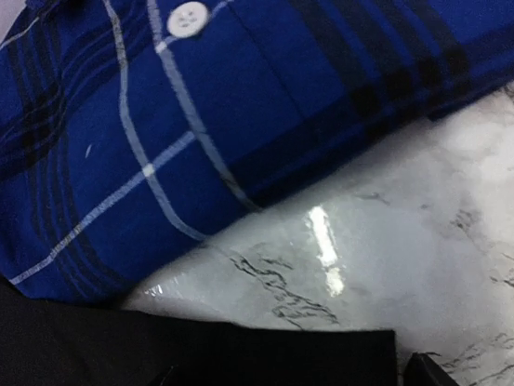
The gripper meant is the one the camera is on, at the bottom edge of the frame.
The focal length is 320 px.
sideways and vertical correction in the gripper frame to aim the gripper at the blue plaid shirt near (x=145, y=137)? The sideways and vertical offset from the gripper's axis to the blue plaid shirt near (x=145, y=137) is 0.043 m to the left and 0.072 m up.
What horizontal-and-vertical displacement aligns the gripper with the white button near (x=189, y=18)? 0.031 m to the left and 0.107 m up to line up with the white button near (x=189, y=18).
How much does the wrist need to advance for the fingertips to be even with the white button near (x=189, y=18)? Approximately 0.036 m.
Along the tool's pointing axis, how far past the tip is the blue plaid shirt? I'd say 0.026 m.
